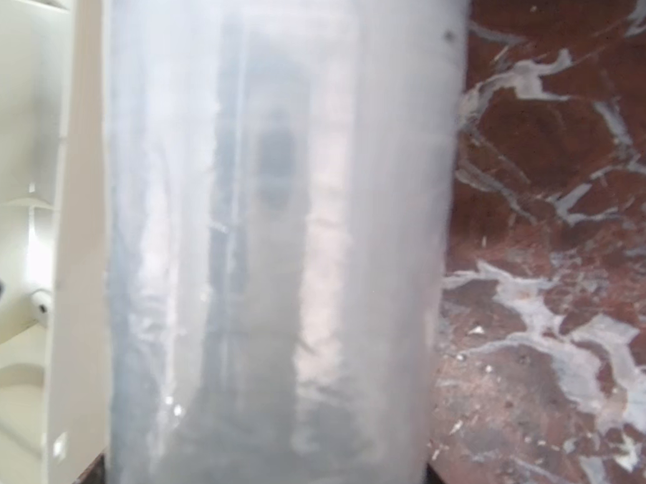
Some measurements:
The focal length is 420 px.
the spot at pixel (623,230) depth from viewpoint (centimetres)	14
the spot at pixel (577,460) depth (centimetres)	16
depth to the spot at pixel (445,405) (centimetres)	17
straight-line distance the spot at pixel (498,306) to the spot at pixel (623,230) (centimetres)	4
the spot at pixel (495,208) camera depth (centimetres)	15
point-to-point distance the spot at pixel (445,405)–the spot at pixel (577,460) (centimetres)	4
